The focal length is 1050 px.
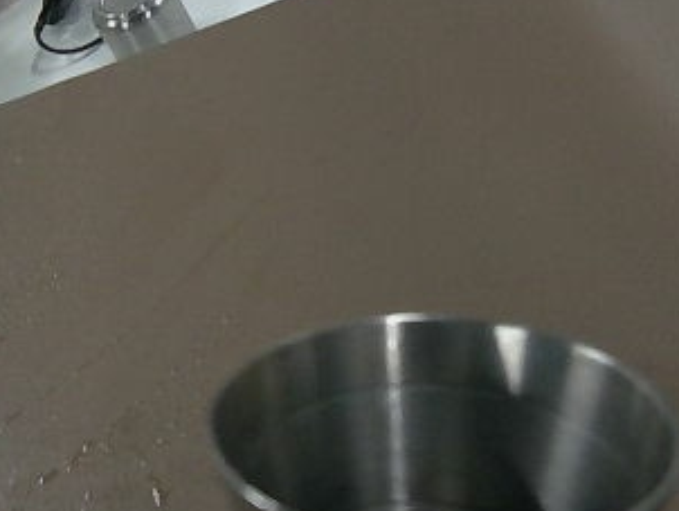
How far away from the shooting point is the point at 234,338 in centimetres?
41.0

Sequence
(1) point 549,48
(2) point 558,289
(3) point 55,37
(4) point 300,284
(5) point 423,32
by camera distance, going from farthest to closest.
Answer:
(3) point 55,37, (5) point 423,32, (1) point 549,48, (4) point 300,284, (2) point 558,289

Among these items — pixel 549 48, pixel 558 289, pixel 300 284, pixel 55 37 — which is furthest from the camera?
pixel 55 37

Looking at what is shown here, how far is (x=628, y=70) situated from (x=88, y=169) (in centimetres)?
26.0

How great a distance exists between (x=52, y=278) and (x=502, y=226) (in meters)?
0.207

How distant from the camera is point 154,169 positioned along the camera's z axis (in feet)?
1.626

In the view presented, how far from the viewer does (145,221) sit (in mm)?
475

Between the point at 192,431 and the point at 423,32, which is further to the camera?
the point at 423,32

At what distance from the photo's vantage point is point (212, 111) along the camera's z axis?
1.666 feet

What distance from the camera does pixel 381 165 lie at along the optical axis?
44.1 cm

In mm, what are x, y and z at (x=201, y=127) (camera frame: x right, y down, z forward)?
(-67, -62, 503)

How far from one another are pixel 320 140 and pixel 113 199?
4.12 inches

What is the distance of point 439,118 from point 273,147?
3.09 inches

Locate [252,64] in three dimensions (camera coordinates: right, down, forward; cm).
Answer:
(-4.4, -9.6, 52.1)

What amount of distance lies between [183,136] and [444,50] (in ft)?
0.434

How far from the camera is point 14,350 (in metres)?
0.452

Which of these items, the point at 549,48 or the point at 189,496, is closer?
the point at 189,496

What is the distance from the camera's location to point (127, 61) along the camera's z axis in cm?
56.5

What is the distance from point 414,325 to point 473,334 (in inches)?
0.47

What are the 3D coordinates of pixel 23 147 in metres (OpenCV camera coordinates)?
(-0.166, -0.057, 0.548)

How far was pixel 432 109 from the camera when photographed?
451 millimetres

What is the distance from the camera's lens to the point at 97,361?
429 mm

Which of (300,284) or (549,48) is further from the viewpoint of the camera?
(549,48)
